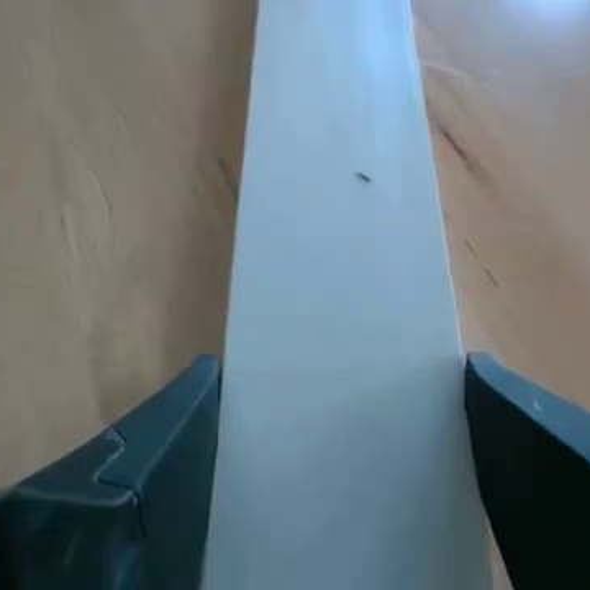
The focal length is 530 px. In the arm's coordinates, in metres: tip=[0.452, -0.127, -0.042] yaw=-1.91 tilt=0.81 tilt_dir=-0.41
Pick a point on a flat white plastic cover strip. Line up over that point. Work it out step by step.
Flat white plastic cover strip: at (338, 279)
Where the gripper would land: (350, 386)
Gap right in the image ≈ -0.003 m
Gap up in the image ≈ 0.022 m
Image right, in the arm's axes = (cos(yaw), sin(yaw)) = (cos(-1.91), sin(-1.91)) = (-0.333, -0.943)
Image up, in the arm's axes = (-sin(yaw), cos(yaw)) = (0.943, -0.333)
Move = gap right * image right + gap up * image up = -0.003 * (-0.333, -0.943) + 0.022 * (0.943, -0.333) = (0.022, -0.004) m
Target = tip + move = (0.452, -0.127) + (0.022, -0.004) = (0.474, -0.131) m
Distance to move = sqrt(0.022^2 + (-0.004)^2) = 0.022 m
Lined up before the move (within 0.02 m)? 0.022 >= 0.02, so no
